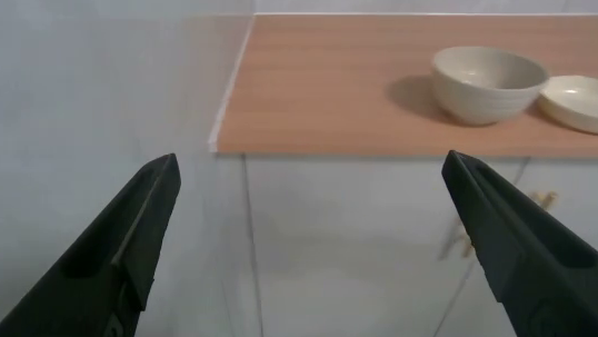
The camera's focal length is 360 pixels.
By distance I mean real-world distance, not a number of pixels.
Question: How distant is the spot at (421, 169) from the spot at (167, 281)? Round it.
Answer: Between the spot at (167, 281) and the spot at (421, 169), the distance is 35 centimeters.

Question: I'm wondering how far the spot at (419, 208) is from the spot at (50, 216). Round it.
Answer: The spot at (50, 216) and the spot at (419, 208) are 49 centimeters apart.

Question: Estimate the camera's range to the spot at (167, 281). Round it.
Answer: The distance from the camera to the spot at (167, 281) is 33 centimeters.

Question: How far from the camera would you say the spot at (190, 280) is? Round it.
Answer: The camera is separated from the spot at (190, 280) by 39 centimeters.

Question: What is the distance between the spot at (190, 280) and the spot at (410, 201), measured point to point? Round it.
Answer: The spot at (410, 201) lies at a distance from the spot at (190, 280) of about 33 centimeters.

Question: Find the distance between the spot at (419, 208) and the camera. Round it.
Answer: The camera sees the spot at (419, 208) at a depth of 56 centimeters.

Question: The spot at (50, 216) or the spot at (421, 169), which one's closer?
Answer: When the spot at (421, 169) and the spot at (50, 216) are compared by distance to the camera, the closer is the spot at (50, 216).

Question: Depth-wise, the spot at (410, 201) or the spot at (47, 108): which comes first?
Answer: Of the spot at (410, 201) and the spot at (47, 108), the lower depth value goes to the spot at (47, 108).

